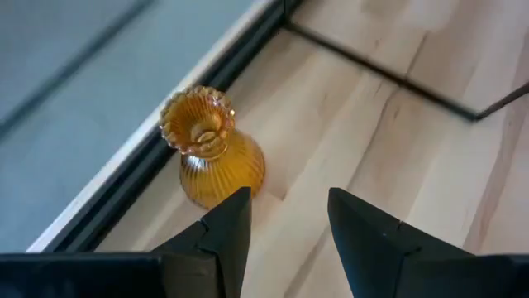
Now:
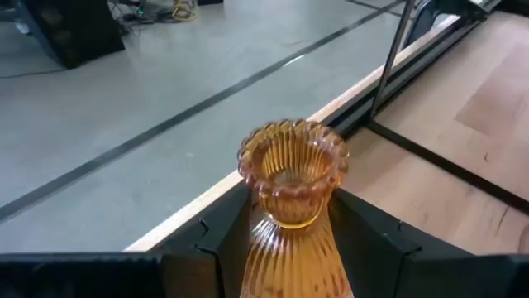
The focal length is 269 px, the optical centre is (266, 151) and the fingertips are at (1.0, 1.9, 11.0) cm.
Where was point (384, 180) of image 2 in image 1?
[297, 73]
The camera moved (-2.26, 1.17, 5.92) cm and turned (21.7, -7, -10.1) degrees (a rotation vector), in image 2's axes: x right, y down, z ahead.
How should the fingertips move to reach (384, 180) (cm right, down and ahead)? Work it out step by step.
Match in image 1: (297, 73)
Lens distortion: small
Without the rotation = (297, 73) rotated by (-21.7, 7, 10.1) degrees = (334, 186)
Disparity in x = 334 − 384 = -50 px
Pixels from centre = 334 − 266 = 68 px
Depth = (focal length × move right − pixels from centre × move ahead) ÷ disparity = (269 × (-2.26) − 68 × 5.92) ÷ (-50) = (-607.94 − 402.56) ÷ (-50) = -1010.5 ÷ (-50) = 20.2 cm
Right of the camera = (x − centre x) × depth ÷ focal length = (384 − 266) × 20.2 ÷ 269 = 8.9 cm
Down from the camera = (y − centre y) × depth ÷ focal length = (180 − 151) × 20.2 ÷ 269 = 2.2 cm
Offset = (right, down, depth) − fingertips = (8.9, 2.2, 20.2) − (1.0, 1.9, 11.0) = (7.9, 0.3, 9.2) cm
Would the fingertips close on that exact spot? no
